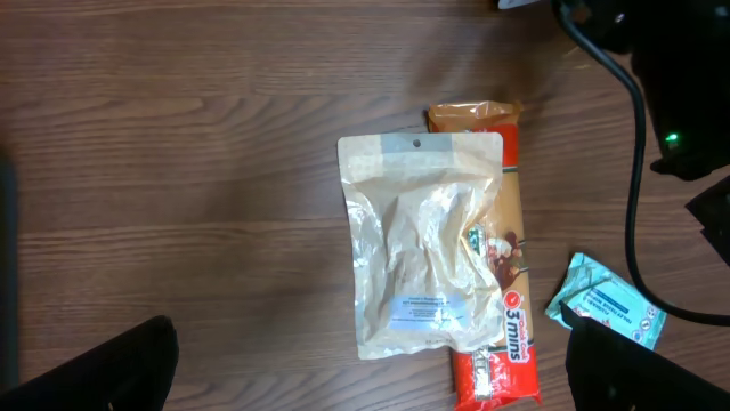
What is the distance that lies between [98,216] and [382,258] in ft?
0.920

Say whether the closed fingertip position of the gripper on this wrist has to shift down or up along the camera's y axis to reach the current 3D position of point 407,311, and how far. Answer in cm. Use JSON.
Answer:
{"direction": "down", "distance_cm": 6.8}

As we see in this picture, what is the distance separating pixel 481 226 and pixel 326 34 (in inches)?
9.71

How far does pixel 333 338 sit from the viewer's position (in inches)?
15.24

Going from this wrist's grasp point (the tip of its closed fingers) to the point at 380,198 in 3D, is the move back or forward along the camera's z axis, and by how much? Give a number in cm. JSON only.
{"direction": "forward", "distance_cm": 28.2}

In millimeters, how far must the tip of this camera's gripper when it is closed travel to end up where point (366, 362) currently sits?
325

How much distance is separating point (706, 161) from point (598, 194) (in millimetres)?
220

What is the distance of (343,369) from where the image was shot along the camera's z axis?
15.34 inches

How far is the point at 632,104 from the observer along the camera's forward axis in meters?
0.419

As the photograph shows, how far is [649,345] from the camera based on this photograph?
1.345 ft

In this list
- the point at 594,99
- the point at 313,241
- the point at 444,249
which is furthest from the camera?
the point at 594,99

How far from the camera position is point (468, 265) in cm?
35.1

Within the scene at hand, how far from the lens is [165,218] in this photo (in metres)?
0.362

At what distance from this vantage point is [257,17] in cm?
36.6

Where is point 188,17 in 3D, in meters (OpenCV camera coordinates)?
(-0.174, -0.184, 0.358)

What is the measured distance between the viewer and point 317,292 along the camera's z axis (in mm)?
383

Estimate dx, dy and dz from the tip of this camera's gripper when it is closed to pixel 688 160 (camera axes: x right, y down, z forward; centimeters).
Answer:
(19.0, -6.1, 12.0)

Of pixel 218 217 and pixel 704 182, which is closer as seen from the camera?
pixel 218 217

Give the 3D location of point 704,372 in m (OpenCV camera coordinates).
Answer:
(0.408, 0.201, 0.445)

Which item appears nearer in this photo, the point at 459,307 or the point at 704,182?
the point at 459,307

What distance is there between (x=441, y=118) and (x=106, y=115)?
326 millimetres

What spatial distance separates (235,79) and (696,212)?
1.248ft

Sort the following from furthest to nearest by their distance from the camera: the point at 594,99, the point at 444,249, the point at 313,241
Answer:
the point at 594,99 → the point at 313,241 → the point at 444,249

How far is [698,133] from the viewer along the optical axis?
0.208 meters

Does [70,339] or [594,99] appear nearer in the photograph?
[70,339]

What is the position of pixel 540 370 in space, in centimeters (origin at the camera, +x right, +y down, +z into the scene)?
(19.2, 18.1, 40.8)

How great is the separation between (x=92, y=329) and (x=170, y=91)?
244 mm
